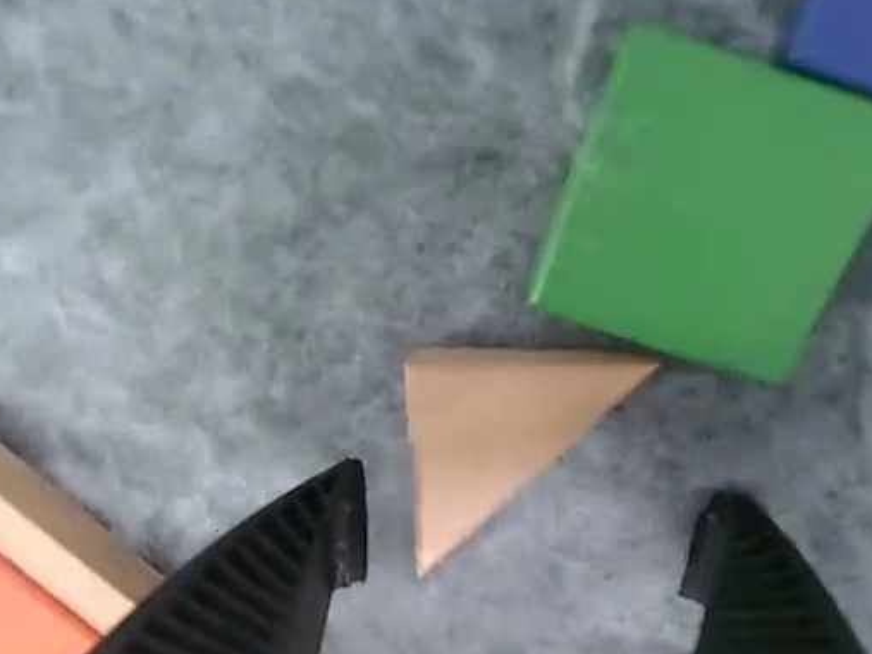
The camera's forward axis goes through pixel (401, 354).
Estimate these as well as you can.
Q: Relative to the camera, what is the 3D location of the green square? Give three values in cm along the axes x right, y down, z forward.
A: (3.9, -2.2, 9.4)
Q: In cm, what is the displacement from the camera's optical center to the small tan triangle? Use the axes x right, y down, z forward.
A: (1.3, 0.8, 10.9)
